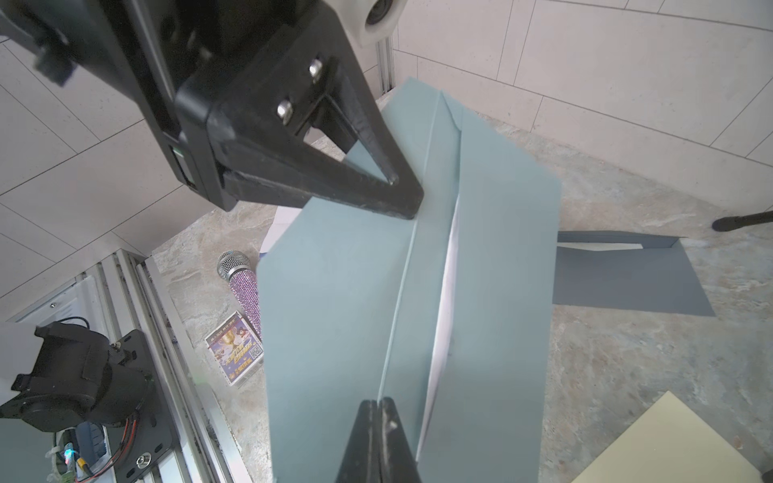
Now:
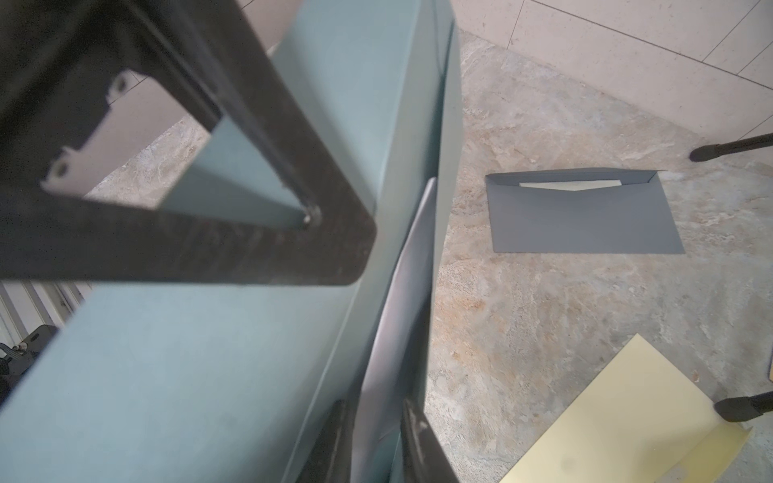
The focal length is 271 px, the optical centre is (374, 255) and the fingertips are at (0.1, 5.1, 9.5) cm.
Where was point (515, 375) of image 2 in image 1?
[541, 418]
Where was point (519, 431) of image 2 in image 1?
[545, 477]
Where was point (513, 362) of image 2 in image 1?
[538, 405]
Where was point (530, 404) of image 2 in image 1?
[555, 450]
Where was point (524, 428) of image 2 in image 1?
[550, 475]
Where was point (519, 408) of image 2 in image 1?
[544, 453]
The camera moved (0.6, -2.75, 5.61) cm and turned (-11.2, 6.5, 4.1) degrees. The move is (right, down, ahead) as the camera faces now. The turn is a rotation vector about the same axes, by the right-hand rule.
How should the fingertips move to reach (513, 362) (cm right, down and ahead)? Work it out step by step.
Same point in image 1: (538, 405)
Lens distortion: small, but non-square pixels can throw off triangulation
Depth by eye ≈ 30.0 cm
Right of the camera ≈ 15.4 cm
Down from the camera ≈ 11.0 cm
Offset = (right, down, depth) − fingertips = (15.4, 11.0, 30.0) − (0.1, 5.1, 9.5) = (15.3, 5.9, 20.5) cm
Would closing now pinch that exact spot? no
